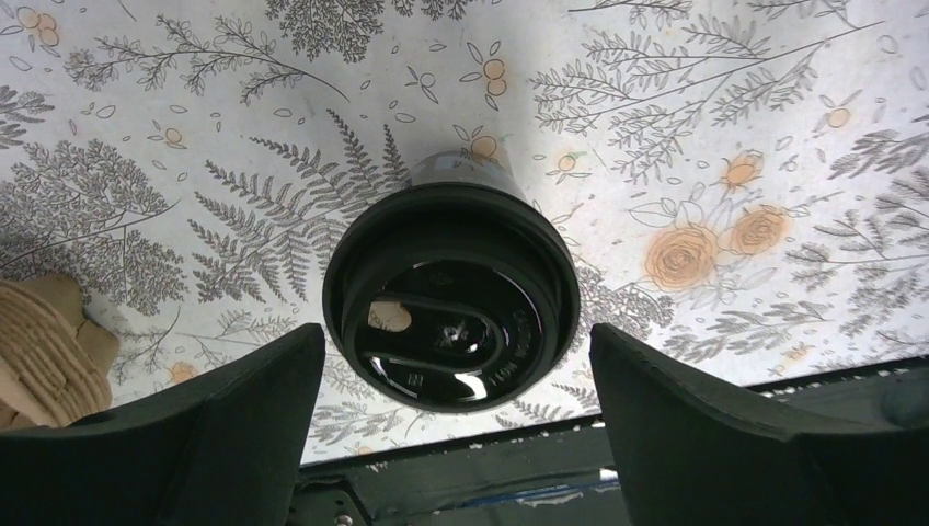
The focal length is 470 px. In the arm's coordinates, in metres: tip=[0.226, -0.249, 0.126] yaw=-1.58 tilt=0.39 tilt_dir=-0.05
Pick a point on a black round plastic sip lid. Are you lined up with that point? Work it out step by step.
Black round plastic sip lid: pixel (452, 296)
Where the gripper would land: (459, 323)
Error right in the picture ≈ -0.002 m
Error up in the picture ≈ 0.011 m
Picture right, in the arm's axes = (cos(yaw), sin(yaw)) = (cos(-1.58), sin(-1.58)) = (-0.009, -1.000)
Picture up, in the arm's axes = (-sin(yaw), cos(yaw)) = (1.000, -0.009)
Move = error right × picture right + error up × picture up = -0.002 × (-0.009, -1.000) + 0.011 × (1.000, -0.009) = (0.011, 0.002) m
New position = tip + move = (0.226, -0.249) + (0.011, 0.002) = (0.237, -0.247) m
Length of the move = √(0.011² + 0.002²) = 0.011 m
Lined up (within 0.02 m)? 0.011 < 0.02, so yes
